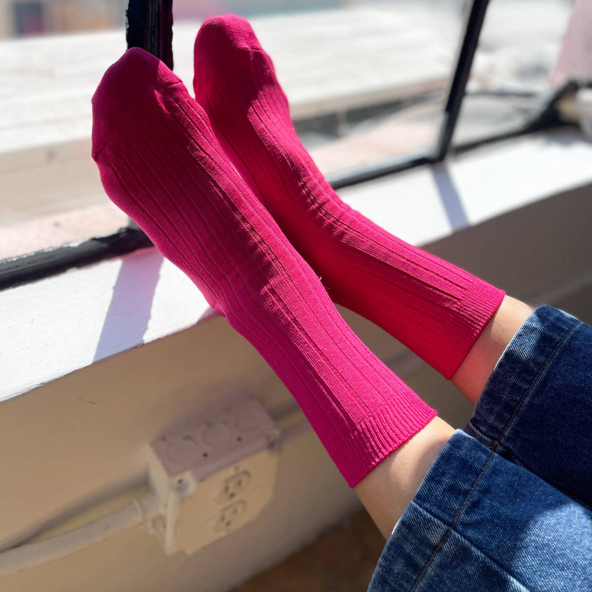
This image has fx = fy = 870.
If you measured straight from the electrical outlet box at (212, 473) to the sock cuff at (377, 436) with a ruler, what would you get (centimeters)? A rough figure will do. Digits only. 15
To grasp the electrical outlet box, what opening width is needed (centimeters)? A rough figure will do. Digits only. 10
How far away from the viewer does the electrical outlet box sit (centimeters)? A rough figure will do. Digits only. 67
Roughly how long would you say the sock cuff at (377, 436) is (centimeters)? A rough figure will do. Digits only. 7
